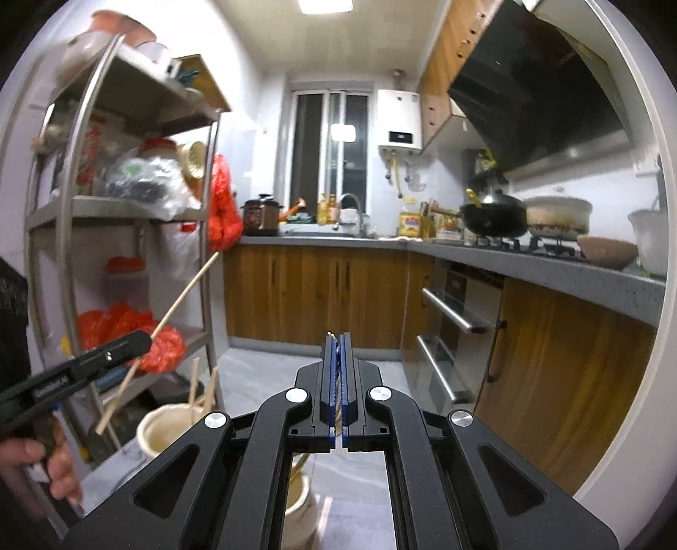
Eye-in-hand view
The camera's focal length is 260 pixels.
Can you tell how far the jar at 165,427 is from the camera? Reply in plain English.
19.1 centimeters from the camera.
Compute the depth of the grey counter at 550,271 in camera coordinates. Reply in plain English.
The depth is 29.8 centimeters.
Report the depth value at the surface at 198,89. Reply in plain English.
Approximately 65.3 centimeters.
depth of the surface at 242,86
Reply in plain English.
It's 146.4 centimeters away.
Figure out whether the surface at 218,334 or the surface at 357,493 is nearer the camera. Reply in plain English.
Going with the surface at 357,493.
